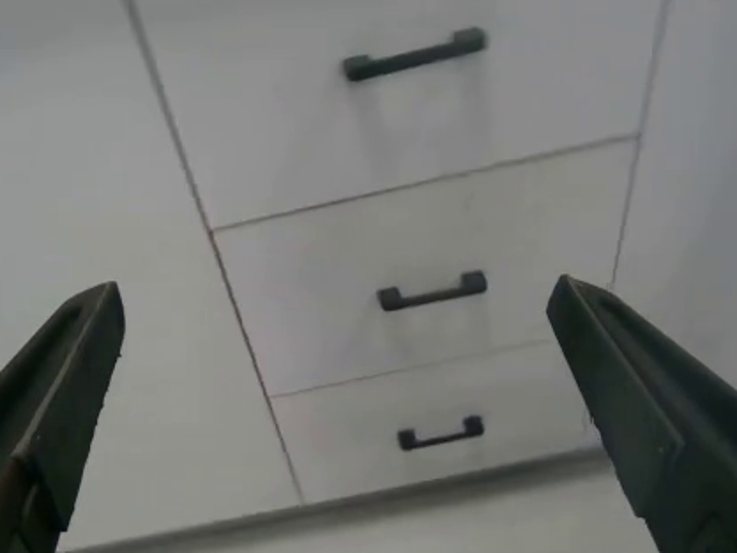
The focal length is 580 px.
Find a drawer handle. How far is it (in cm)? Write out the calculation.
Location: (363, 68)
Endpoints: (343, 72), (486, 36)
Apparent span = √((486 - 343)² + (72 - 36)²) = 147 px
Physical span ≈ 10.1 cm
Depth = focal length · physical span / apparent span = 580 · 10.1 / 147 = 39.9 cm
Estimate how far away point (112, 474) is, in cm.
67.5
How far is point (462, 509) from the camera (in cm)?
83.2
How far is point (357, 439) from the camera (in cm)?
69.1
